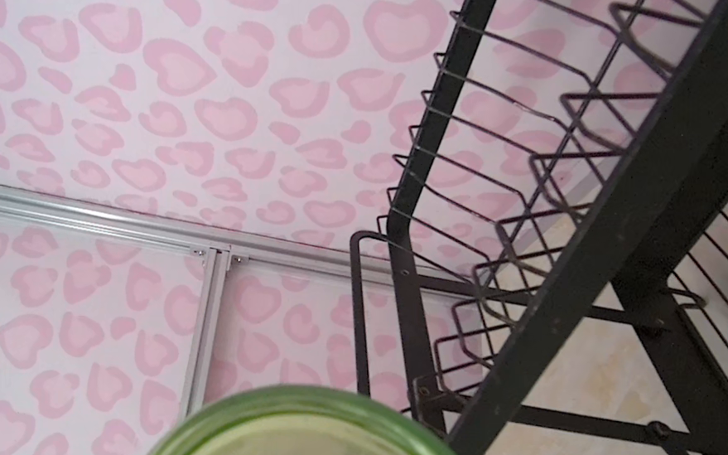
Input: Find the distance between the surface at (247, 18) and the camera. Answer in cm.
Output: 52.6 cm
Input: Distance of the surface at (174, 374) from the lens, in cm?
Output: 73.9 cm
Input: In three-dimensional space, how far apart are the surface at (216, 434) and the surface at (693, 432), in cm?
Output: 36.2 cm
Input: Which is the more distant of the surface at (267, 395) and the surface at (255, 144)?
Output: the surface at (255, 144)
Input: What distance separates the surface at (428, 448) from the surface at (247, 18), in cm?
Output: 50.3 cm
